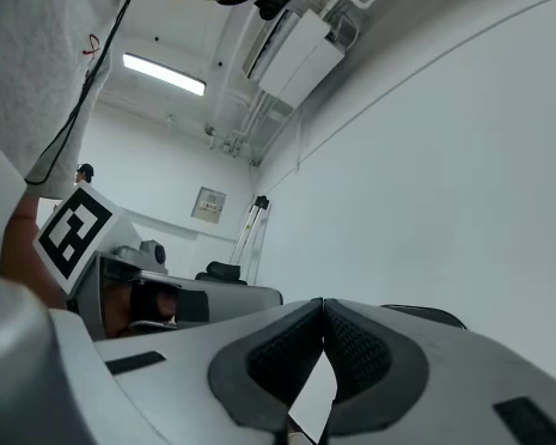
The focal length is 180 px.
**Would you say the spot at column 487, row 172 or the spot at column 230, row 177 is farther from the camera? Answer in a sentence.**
I'd go with the spot at column 230, row 177.

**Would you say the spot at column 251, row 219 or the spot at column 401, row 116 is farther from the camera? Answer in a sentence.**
I'd go with the spot at column 251, row 219.

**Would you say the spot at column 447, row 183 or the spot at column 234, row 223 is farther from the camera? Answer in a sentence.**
I'd go with the spot at column 234, row 223.

